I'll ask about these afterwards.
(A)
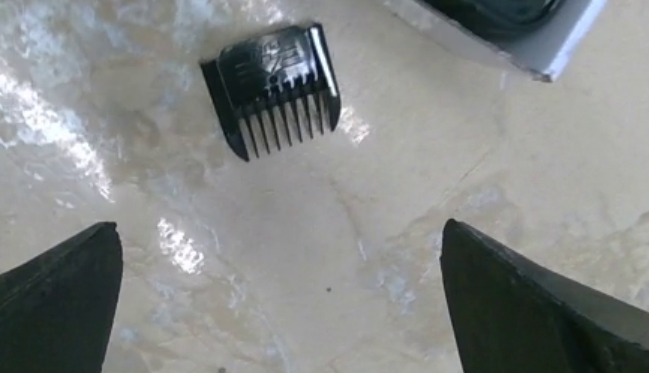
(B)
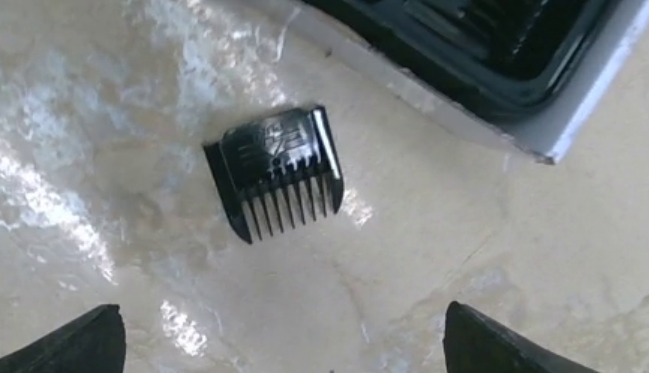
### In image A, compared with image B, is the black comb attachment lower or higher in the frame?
higher

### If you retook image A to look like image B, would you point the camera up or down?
up

